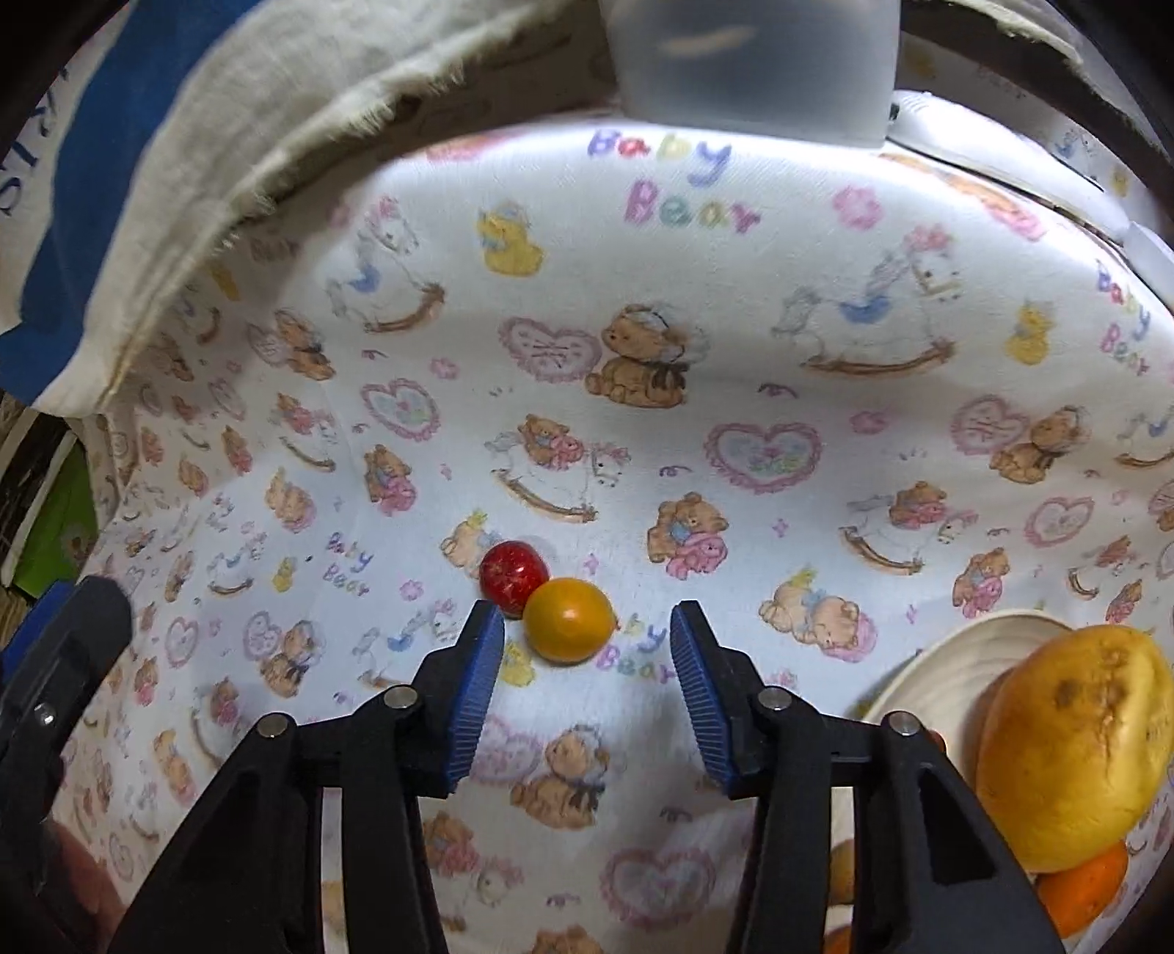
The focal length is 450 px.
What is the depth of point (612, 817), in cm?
11.9
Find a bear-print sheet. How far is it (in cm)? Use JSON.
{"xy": [853, 402], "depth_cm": 10.5}
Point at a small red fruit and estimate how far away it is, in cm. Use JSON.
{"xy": [515, 571], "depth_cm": 15.6}
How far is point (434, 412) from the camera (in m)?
0.158
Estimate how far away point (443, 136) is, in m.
0.090
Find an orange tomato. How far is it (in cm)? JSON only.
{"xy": [569, 617], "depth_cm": 14.1}
